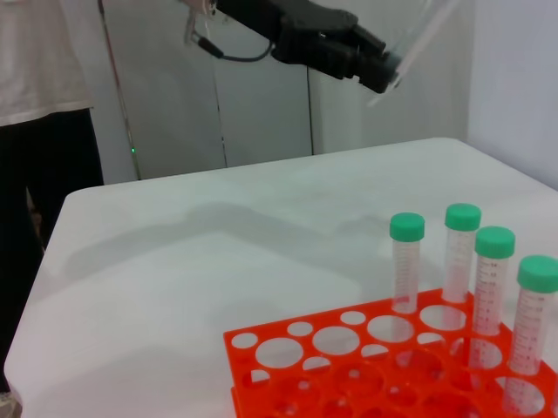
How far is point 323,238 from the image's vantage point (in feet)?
1.984

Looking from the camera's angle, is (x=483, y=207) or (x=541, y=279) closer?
(x=541, y=279)

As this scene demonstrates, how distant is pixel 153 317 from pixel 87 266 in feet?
0.434

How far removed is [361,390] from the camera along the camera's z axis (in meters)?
0.318

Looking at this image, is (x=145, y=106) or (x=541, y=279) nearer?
(x=541, y=279)

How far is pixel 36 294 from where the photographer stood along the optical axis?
0.528m

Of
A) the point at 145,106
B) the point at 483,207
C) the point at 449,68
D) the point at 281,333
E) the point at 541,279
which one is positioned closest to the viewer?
the point at 541,279

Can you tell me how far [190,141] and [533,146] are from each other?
5.006 ft

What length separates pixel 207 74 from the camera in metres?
1.966

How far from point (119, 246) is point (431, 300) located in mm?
379

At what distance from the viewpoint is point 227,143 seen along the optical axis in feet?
6.852

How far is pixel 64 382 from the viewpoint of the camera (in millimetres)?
412

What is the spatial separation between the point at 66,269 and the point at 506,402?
17.63 inches

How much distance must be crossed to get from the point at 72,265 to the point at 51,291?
0.050 meters

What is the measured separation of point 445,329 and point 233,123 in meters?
1.777

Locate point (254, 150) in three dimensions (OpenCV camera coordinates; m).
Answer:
(-0.123, -0.243, 2.114)

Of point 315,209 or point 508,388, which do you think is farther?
point 315,209

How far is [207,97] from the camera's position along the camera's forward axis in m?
2.002

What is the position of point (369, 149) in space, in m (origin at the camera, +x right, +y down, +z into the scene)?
(0.141, -0.102, 0.880)

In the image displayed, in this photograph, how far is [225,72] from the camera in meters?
1.973

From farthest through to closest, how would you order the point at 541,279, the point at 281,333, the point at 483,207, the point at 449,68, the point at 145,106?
the point at 145,106, the point at 449,68, the point at 483,207, the point at 281,333, the point at 541,279

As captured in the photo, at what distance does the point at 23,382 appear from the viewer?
1.360 feet

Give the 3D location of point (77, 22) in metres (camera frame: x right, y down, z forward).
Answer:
(-0.666, -0.606, 1.712)
